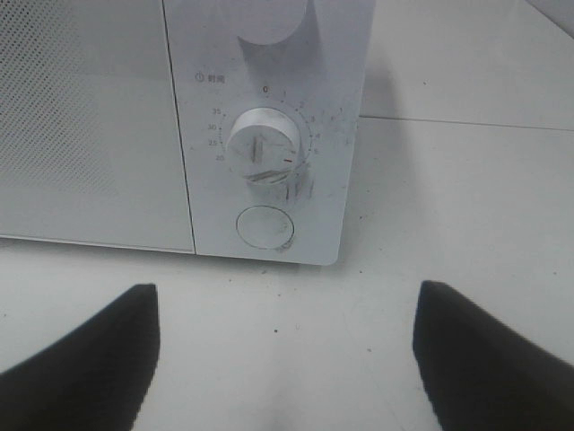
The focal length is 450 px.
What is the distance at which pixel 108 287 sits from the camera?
296 millimetres

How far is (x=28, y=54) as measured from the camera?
0.223 metres

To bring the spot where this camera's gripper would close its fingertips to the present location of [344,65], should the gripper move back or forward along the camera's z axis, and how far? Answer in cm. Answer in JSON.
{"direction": "forward", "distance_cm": 8.9}

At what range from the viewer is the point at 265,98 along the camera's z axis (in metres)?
0.223

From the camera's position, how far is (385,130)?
0.475 metres

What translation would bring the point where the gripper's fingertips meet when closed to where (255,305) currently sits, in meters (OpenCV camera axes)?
(-0.020, 0.037, 0.165)

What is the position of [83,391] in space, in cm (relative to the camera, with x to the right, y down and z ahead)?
(-3.5, 3.3, 7.8)

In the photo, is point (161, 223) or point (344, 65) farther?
point (161, 223)

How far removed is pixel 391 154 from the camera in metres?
0.436

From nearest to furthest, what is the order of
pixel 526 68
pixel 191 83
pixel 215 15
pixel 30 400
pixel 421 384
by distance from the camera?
pixel 30 400 < pixel 215 15 < pixel 191 83 < pixel 421 384 < pixel 526 68

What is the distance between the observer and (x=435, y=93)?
0.552 metres

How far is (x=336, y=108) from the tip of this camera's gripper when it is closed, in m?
0.130

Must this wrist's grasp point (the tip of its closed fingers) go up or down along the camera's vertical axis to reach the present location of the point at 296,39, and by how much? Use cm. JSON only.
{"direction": "up", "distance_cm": 10.3}

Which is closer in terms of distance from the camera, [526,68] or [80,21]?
[80,21]

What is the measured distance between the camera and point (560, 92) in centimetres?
56.1

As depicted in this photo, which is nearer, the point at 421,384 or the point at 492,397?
the point at 492,397

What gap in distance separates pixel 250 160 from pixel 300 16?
7.3cm

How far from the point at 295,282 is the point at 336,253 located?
0.125ft

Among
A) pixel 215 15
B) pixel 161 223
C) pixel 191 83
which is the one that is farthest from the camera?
pixel 161 223

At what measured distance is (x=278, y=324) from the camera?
0.275m

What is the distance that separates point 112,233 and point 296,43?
175 millimetres

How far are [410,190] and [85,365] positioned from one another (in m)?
0.344

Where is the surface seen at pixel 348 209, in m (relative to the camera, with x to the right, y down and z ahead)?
(0.050, 0.009, 0.367)

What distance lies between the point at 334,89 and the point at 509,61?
1.767 feet

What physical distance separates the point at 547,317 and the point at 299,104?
0.208m

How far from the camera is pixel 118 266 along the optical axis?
0.311 metres

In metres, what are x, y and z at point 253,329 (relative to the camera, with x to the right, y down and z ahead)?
(-0.020, 0.079, 0.272)
